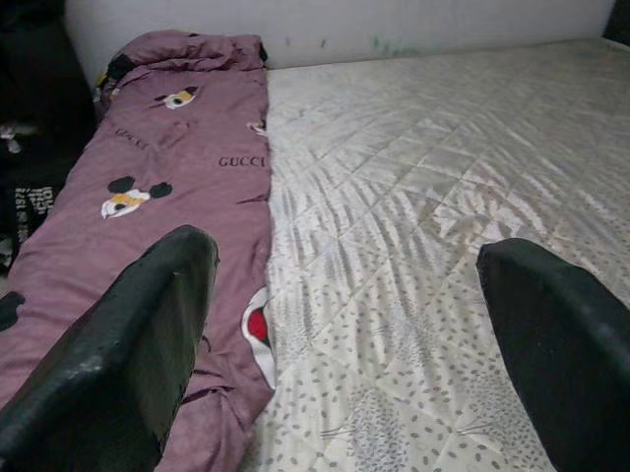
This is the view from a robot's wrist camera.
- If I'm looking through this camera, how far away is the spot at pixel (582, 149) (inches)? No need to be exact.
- 34 in
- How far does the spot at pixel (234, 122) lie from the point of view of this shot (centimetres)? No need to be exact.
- 99 cm
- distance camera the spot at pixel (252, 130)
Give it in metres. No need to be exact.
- 0.95 m
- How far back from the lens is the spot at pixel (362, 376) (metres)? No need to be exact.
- 0.49 m
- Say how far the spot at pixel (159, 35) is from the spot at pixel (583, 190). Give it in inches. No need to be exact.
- 49 in
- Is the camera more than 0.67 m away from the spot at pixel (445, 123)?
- Yes
